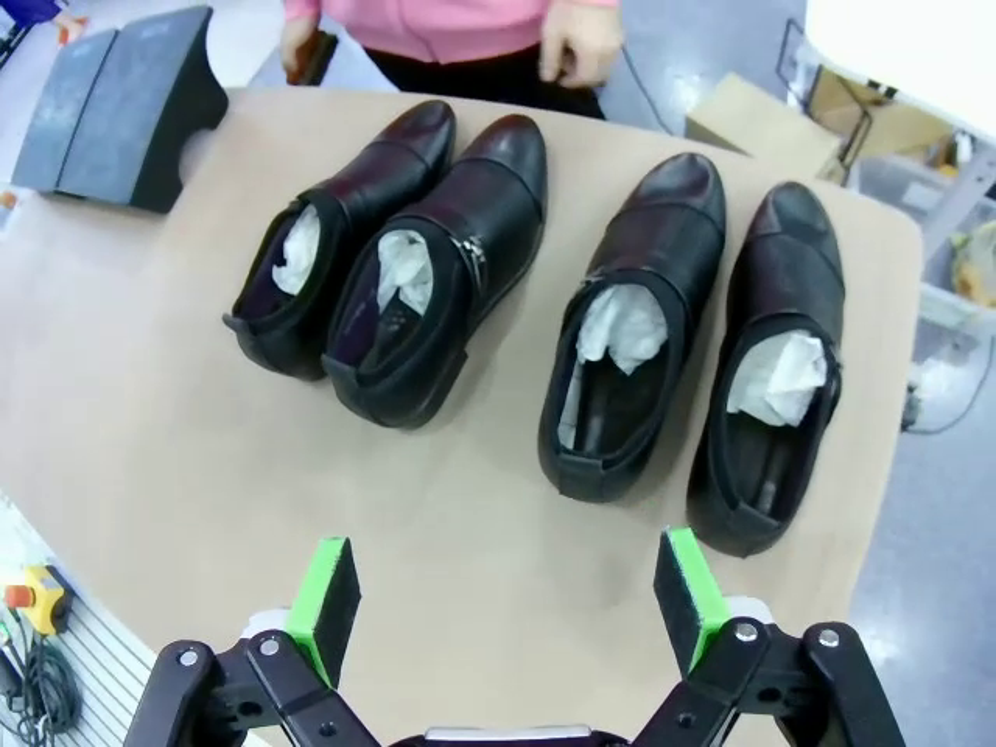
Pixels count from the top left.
To grasp the shoes, the gripper must open about 97 mm.
In camera coordinates, the shoes has a depth of 344 mm.
